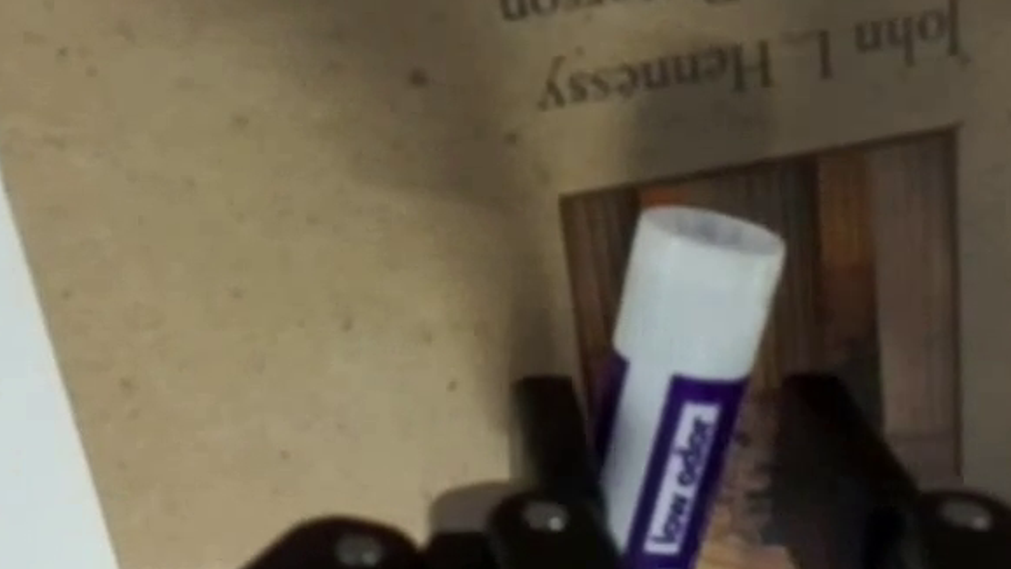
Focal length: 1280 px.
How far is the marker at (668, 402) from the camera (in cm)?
15.3
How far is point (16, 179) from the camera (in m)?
0.158
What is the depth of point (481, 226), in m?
0.166
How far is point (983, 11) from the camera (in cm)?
16.1
